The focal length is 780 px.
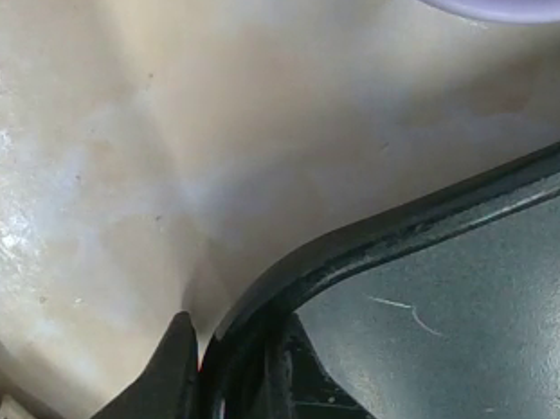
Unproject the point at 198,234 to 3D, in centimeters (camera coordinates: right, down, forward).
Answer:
(-1.5, 0.5, 14.1)

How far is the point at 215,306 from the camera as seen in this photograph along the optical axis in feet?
0.490

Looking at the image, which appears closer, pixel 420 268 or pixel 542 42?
pixel 542 42

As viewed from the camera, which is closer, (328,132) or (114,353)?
(328,132)

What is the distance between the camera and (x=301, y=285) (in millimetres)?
140

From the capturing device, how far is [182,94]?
126mm

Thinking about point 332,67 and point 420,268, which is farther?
point 420,268

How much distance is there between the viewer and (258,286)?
0.143 metres

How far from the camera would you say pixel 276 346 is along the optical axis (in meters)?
0.133

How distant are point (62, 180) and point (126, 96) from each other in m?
0.019

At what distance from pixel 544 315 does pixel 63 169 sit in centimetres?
9.8

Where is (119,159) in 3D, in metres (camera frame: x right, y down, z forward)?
(-0.027, -0.008, 0.131)

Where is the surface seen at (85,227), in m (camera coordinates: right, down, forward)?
(-0.035, 0.003, 0.137)

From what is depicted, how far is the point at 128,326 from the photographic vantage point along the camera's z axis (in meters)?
0.150

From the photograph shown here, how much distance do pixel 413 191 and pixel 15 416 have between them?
0.289 ft

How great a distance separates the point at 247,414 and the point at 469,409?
0.169ft

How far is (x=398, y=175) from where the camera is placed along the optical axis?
139 mm

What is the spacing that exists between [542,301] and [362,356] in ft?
0.123

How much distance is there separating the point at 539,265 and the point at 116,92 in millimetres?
86

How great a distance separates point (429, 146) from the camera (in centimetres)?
13.6

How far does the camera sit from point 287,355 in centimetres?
12.6
